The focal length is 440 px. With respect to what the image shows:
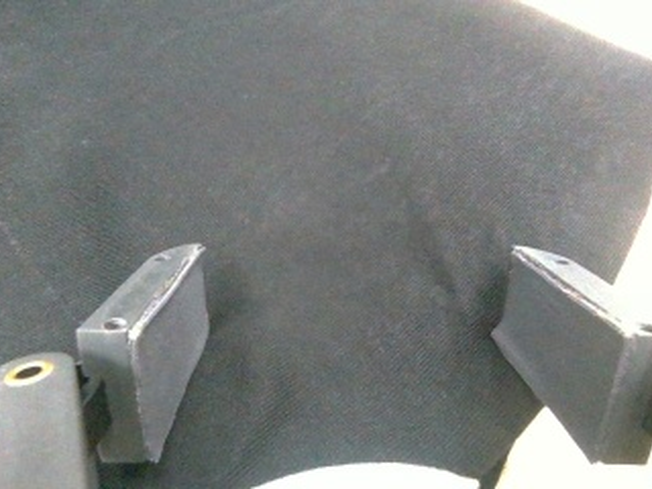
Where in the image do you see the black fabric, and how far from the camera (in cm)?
[290,153], 15.5 cm

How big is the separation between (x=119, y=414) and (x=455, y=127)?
5.62 inches

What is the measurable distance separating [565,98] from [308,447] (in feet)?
0.520

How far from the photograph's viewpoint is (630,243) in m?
0.130

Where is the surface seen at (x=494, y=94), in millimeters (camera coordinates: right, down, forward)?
(65, -58, 173)

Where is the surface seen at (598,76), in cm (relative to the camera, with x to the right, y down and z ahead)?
(10.7, -6.6, 17.7)

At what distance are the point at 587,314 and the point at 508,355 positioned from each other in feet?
0.089

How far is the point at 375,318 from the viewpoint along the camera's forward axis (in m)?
0.116

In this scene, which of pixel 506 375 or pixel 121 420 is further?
pixel 506 375

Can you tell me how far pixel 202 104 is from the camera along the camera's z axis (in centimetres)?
16.5

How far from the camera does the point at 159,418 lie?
0.240 feet

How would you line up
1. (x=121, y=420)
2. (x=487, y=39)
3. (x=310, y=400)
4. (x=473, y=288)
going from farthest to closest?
(x=487, y=39)
(x=473, y=288)
(x=310, y=400)
(x=121, y=420)

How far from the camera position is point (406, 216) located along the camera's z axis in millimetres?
139

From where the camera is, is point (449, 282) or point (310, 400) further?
point (449, 282)

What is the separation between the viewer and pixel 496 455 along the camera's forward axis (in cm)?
9.7

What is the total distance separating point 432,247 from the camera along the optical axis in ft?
0.427

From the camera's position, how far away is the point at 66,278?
0.385 feet

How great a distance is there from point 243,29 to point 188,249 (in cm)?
12.3
